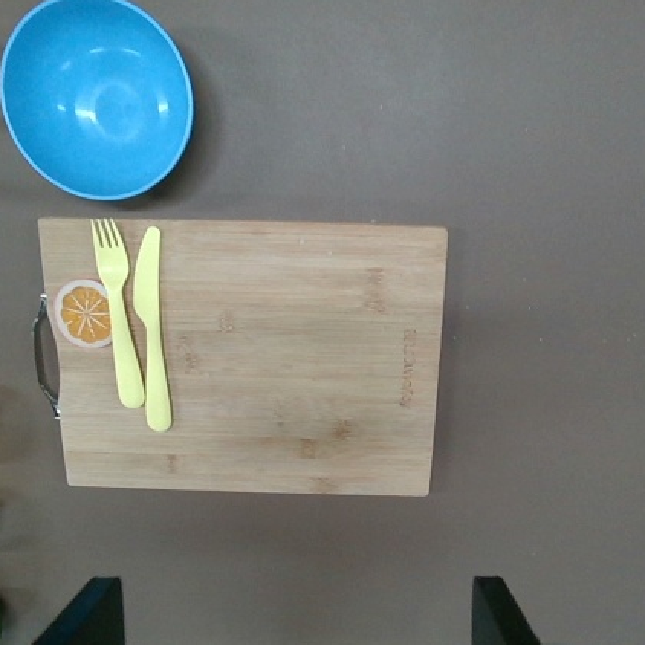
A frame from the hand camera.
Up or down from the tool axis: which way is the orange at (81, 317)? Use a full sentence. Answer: In the gripper frame, the vertical direction toward the orange at (81, 317) is up.
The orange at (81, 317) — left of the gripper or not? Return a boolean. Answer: True
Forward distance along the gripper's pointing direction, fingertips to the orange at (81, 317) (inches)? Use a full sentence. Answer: Projected onto the approach axis, the distance from the fingertips to the orange at (81, 317) comes to 13.1 in.
